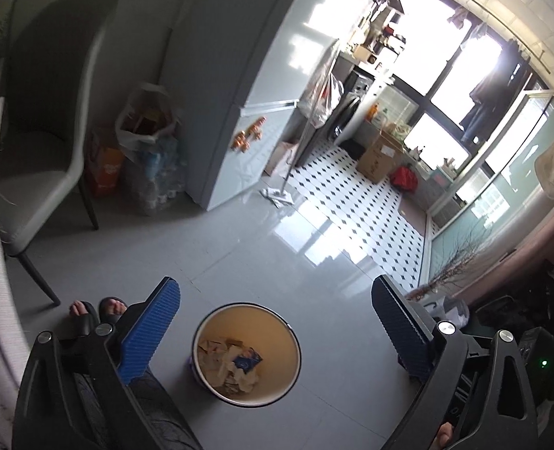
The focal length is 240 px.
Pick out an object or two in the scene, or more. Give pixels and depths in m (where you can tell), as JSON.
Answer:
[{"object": "round cream trash bin", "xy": [249, 310], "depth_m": 0.547}, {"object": "grey chair", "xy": [40, 147]}]

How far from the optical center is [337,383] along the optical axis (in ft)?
2.898

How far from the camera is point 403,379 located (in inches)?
39.54

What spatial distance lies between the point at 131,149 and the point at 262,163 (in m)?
0.710

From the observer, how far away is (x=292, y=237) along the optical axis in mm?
1347

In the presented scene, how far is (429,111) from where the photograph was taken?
2162mm

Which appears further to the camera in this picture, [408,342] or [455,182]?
[455,182]

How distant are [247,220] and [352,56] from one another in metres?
1.269

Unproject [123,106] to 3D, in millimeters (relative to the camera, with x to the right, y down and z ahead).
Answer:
(-720, -544, 878)

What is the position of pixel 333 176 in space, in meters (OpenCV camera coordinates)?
(0.479, -0.408, 2.017)

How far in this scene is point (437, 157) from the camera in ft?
7.709

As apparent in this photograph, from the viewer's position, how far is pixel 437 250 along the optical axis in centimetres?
171.4

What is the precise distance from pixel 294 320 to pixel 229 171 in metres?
0.726

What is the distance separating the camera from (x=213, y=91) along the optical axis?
80.5 cm

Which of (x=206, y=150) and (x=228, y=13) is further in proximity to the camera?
(x=206, y=150)

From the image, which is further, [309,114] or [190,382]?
[309,114]

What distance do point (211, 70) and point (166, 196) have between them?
0.593m

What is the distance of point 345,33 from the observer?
1.057 m
